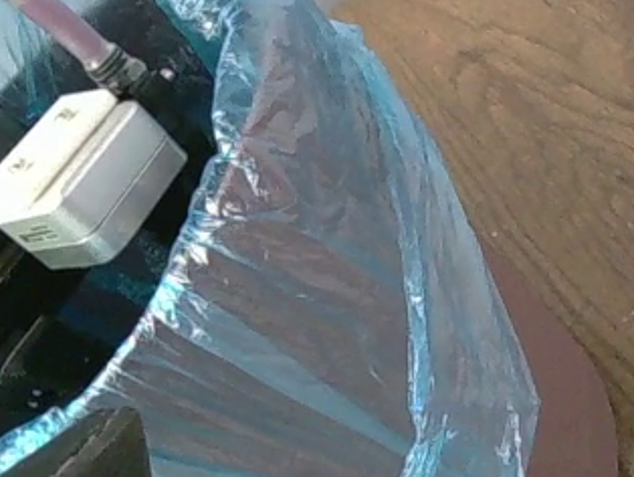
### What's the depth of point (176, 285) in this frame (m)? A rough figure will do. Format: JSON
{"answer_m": 0.16}

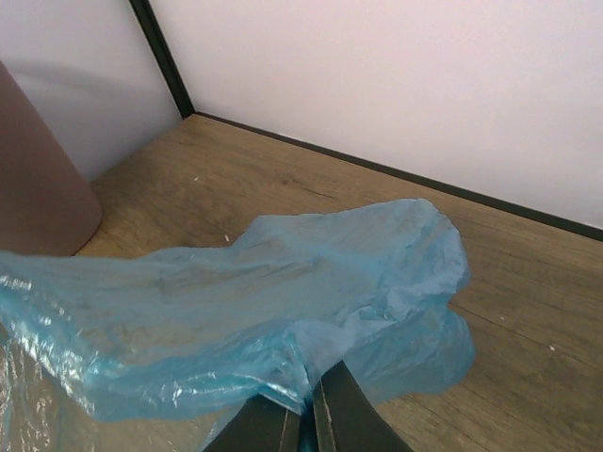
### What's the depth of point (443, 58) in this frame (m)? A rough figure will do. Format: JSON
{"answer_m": 0.45}

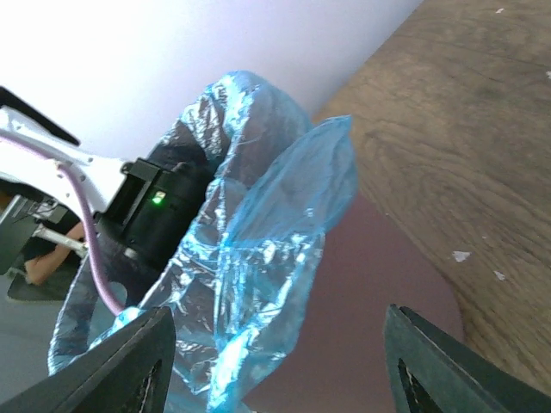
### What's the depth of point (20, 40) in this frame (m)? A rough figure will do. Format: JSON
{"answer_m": 0.62}

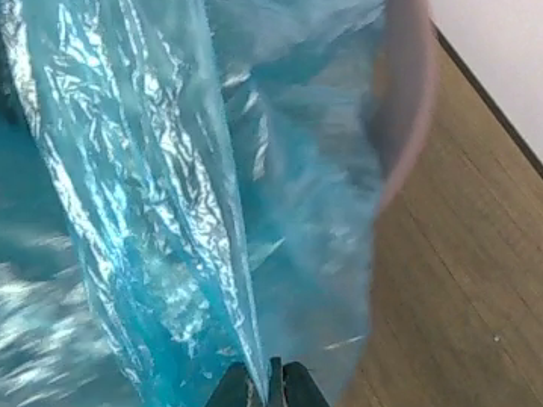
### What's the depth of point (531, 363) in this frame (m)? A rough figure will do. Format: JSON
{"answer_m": 0.48}

